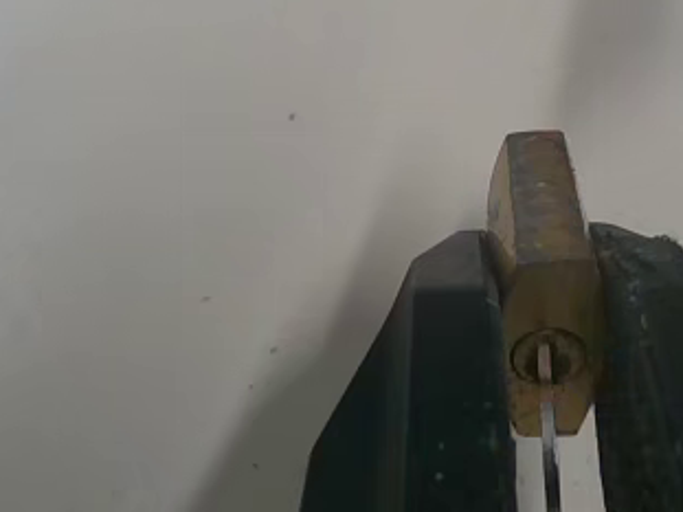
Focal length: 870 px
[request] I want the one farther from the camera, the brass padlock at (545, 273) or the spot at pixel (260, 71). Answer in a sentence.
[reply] I'd go with the spot at pixel (260, 71).
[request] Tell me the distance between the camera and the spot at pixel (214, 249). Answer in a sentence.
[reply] It's roughly 5.2 inches from the lens.
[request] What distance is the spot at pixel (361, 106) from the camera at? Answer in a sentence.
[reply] It's roughly 6.1 inches from the lens.
